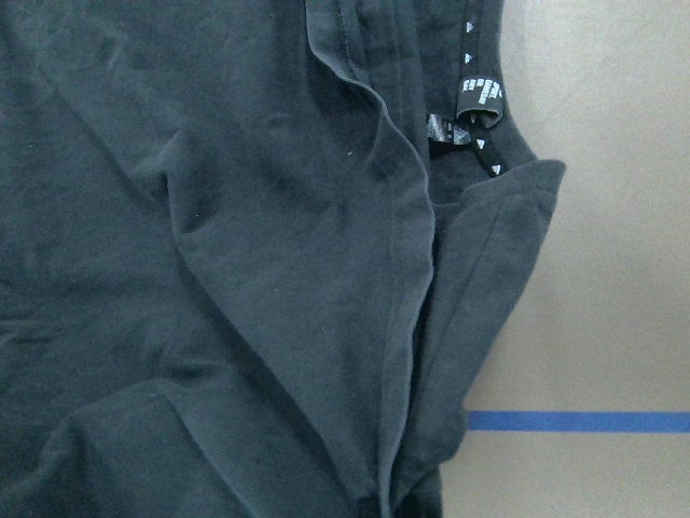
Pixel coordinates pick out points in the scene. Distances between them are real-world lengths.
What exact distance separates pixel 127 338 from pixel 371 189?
16.0 centimetres

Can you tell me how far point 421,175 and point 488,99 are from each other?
0.06 metres

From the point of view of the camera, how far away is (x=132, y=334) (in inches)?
11.03

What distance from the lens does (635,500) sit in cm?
23.9

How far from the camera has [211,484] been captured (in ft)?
0.83

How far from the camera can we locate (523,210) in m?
0.22

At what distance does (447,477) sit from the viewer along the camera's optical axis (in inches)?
10.02

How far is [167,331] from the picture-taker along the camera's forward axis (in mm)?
275

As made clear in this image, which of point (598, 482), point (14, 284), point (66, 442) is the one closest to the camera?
point (598, 482)

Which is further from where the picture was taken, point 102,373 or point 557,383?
point 102,373

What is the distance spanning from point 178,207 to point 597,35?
255mm

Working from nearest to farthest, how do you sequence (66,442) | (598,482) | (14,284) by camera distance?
(598,482) < (66,442) < (14,284)

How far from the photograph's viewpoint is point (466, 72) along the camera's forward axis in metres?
0.27

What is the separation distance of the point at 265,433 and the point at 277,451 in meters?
0.01

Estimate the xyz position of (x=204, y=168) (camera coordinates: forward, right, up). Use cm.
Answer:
(29.2, -8.3, 5.2)

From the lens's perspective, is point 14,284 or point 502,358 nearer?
point 502,358

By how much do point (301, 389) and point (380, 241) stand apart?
8.4cm

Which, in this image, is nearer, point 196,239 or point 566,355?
point 566,355

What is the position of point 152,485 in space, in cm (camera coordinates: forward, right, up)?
(25.9, -10.1, -11.8)

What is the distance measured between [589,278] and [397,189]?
10.9 cm

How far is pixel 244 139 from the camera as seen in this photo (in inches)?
11.41

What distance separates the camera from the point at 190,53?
31.0 centimetres

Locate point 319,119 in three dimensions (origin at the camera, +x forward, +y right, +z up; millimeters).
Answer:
(284, -15, 79)
